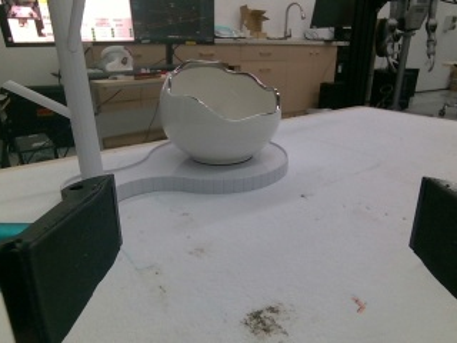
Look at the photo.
the white bowl_width - 12.5 centimeters
camera range to the white bowl - 30.2 centimeters
